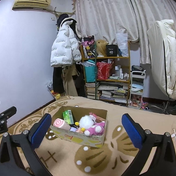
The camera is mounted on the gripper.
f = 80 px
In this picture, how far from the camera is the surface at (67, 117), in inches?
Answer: about 15.5 in
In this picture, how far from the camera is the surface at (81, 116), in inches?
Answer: about 16.8 in
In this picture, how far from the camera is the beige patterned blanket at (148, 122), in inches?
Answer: about 14.5 in
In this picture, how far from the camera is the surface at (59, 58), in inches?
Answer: about 37.9 in
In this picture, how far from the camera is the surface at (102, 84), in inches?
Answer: about 51.0 in
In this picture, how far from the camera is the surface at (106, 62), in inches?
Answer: about 43.5 in
